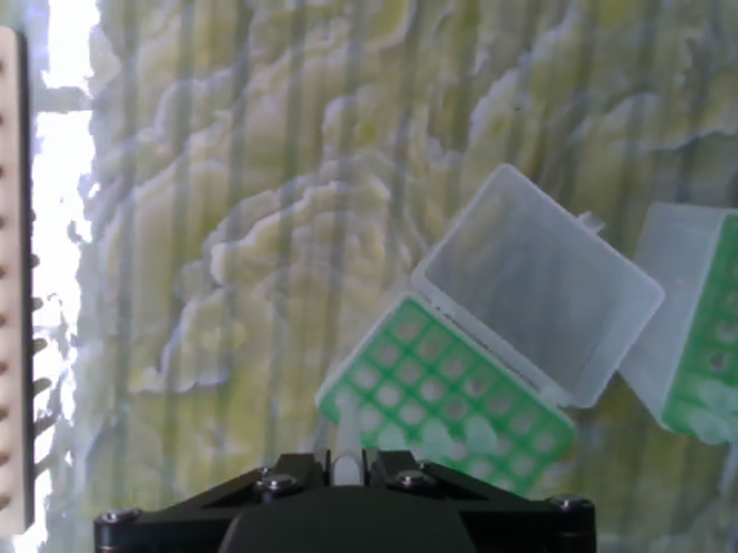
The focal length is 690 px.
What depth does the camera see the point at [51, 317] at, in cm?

approximately 52.9 cm

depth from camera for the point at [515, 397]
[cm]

approximately 38.8 cm

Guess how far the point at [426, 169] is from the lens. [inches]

approximately 19.5 in

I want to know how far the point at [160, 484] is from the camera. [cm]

approximately 55.2 cm

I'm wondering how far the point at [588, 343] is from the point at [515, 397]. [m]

approximately 0.142 m

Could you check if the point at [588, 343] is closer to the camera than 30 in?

yes

